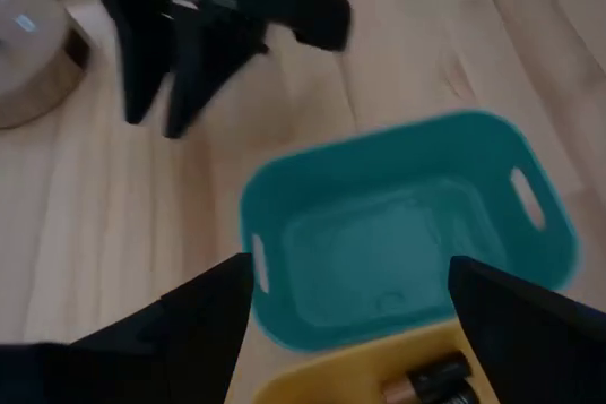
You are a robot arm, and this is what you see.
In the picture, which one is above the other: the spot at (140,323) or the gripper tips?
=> The gripper tips appear above the spot at (140,323) in the picture.
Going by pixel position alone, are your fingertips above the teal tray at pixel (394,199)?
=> No.
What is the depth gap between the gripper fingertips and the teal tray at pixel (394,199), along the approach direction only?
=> 13 cm or so.
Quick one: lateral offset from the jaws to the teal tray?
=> Roughly 4 cm right for the teal tray.
